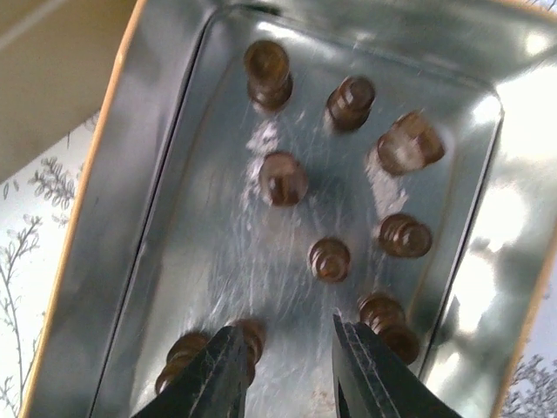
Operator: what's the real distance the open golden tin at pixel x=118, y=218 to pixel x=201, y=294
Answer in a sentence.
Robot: Measured in 3D, the distance from the open golden tin at pixel x=118, y=218 to pixel x=201, y=294 is 4.2 centimetres.
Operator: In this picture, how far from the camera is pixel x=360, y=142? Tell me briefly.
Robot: The z-distance from the camera to pixel x=360, y=142 is 13.7 centimetres.
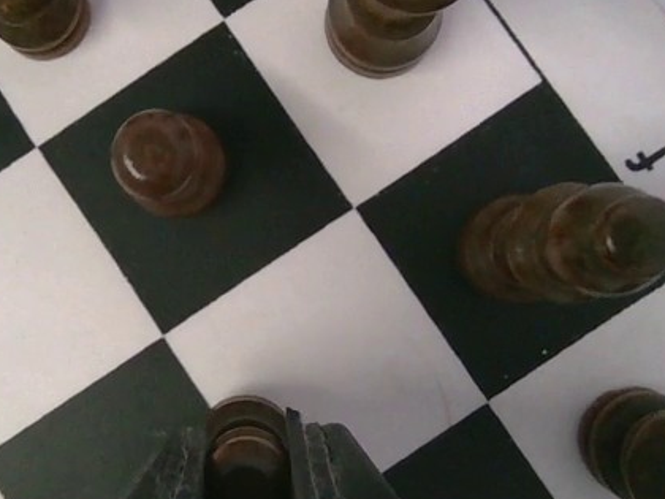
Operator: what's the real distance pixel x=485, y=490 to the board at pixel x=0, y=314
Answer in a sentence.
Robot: Measured in 3D, the distance from pixel x=485, y=490 to the board at pixel x=0, y=314 is 8.3 centimetres.
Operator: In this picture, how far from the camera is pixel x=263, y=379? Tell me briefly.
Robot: The z-distance from the camera to pixel x=263, y=379 is 11.0 centimetres.
